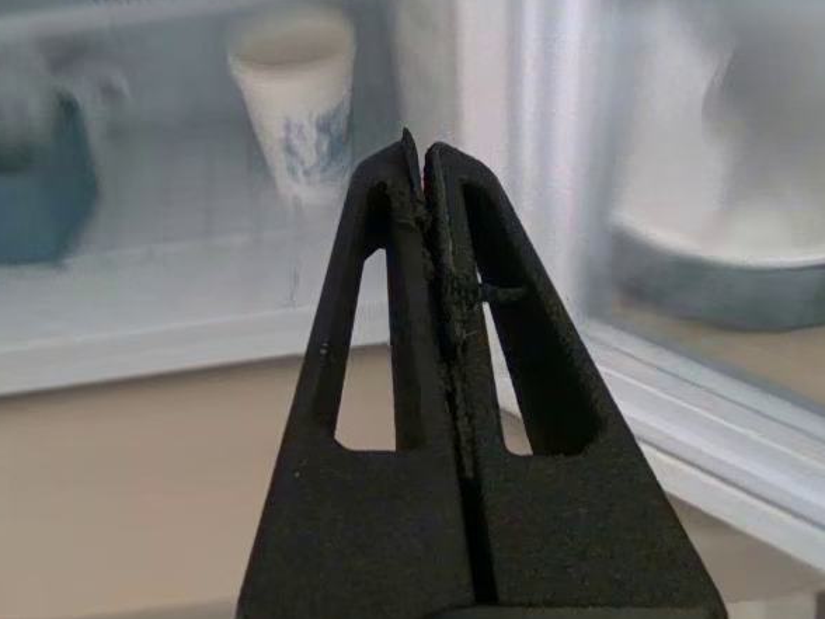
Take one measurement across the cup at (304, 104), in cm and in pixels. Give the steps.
Actual size ≈ 6.3 cm
Endpoints: (244, 104), (351, 104)
Apparent size = 351 - 244 = 107 px
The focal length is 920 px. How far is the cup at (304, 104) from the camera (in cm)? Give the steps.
Distance = focal length · actual size / apparent size = 920 · 6.3 / 107 = 54.2 cm
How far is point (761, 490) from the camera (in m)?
0.418
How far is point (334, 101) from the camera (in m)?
0.545
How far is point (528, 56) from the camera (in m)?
0.358
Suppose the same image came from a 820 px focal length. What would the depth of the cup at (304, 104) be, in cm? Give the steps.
Distance = focal length · actual size / apparent size = 820 · 6.3 / 107 = 48.3 cm
